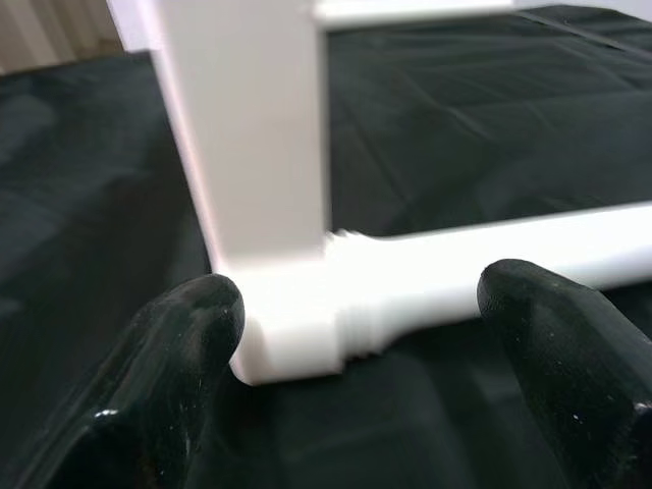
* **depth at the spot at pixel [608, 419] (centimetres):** 6.0
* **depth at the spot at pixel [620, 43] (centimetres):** 40.5
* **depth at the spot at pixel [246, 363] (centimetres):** 12.6
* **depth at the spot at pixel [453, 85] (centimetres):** 34.0
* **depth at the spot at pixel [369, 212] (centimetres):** 21.7
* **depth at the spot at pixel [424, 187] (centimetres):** 23.1
